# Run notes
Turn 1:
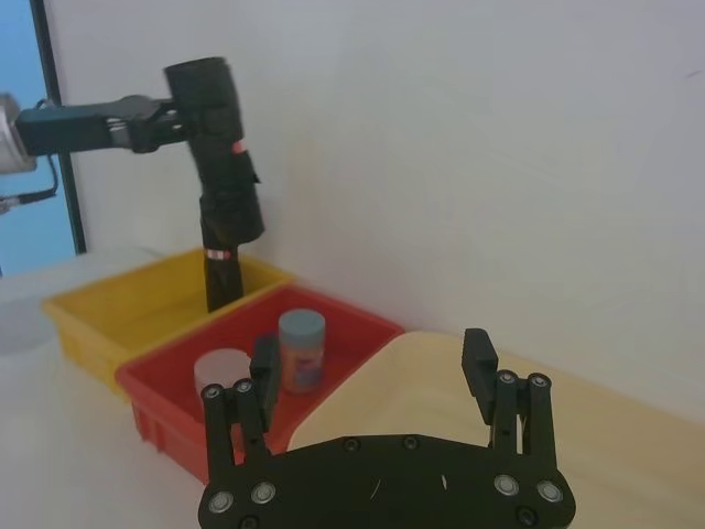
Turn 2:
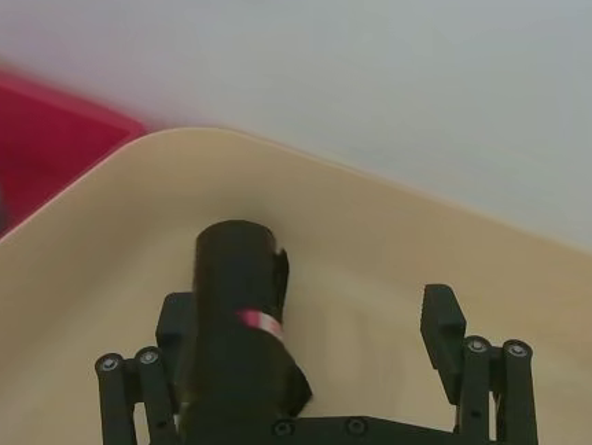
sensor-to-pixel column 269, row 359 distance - 23.3 centimeters.
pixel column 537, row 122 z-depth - 23.9 centimeters.
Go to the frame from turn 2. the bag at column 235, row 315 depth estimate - 24.8 centimeters.
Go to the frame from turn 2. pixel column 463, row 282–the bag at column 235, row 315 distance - 13.0 centimeters.
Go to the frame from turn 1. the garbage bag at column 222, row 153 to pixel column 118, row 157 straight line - 47.1 centimeters.
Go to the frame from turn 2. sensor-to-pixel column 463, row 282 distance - 29.8 centimeters.
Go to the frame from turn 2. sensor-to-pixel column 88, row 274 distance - 29.0 centimeters.
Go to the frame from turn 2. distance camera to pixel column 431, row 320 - 16.5 centimeters.
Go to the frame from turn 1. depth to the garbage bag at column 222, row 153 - 40.2 centimeters.
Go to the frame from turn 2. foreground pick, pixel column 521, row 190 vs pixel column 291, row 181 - Pixel column 521, row 190.
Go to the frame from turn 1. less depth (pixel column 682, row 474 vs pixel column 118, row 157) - Pixel column 682, row 474.
